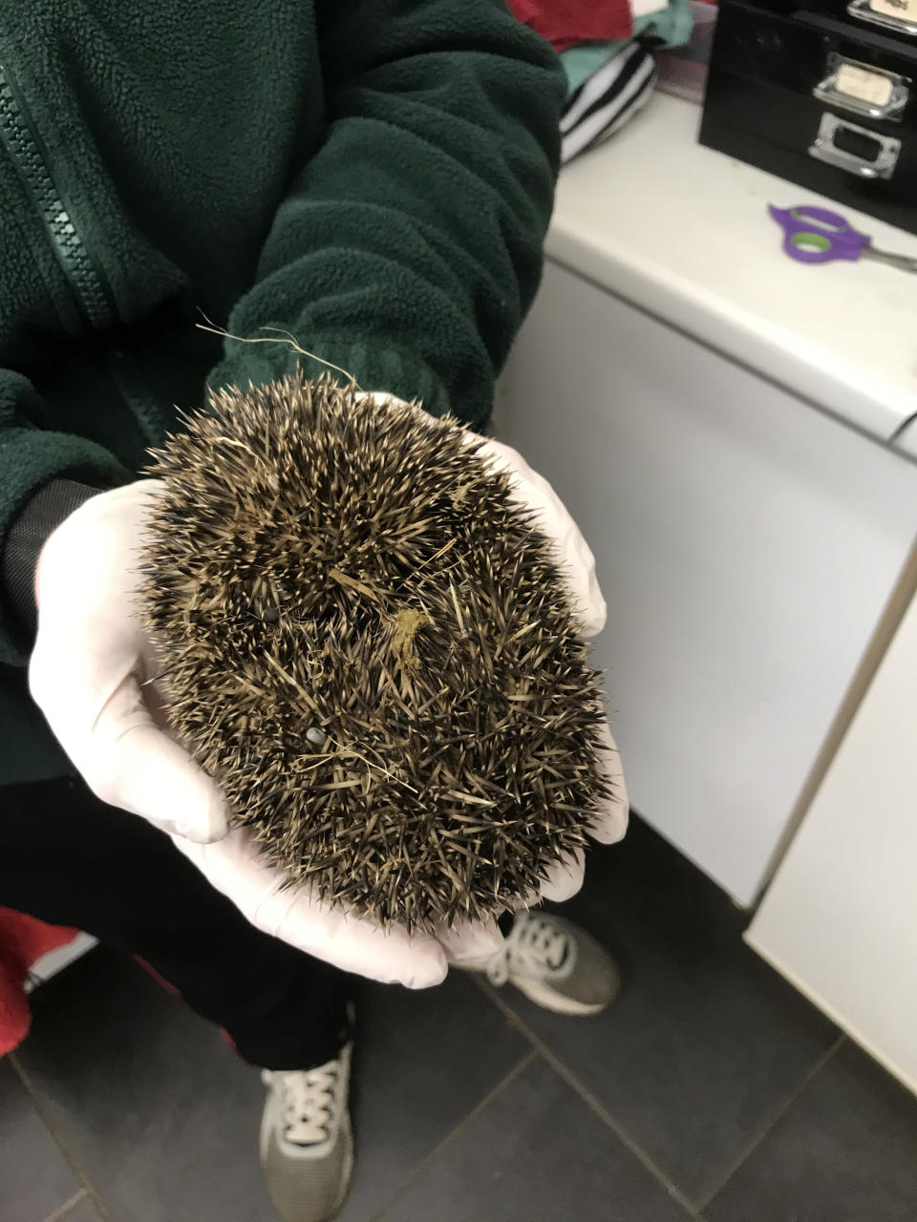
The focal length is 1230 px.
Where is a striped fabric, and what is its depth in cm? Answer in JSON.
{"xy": [607, 100], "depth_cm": 83.4}
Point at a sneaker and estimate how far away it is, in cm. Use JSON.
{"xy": [555, 964], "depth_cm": 108.3}
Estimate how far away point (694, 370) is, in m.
0.782
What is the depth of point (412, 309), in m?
0.641
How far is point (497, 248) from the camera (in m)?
0.677
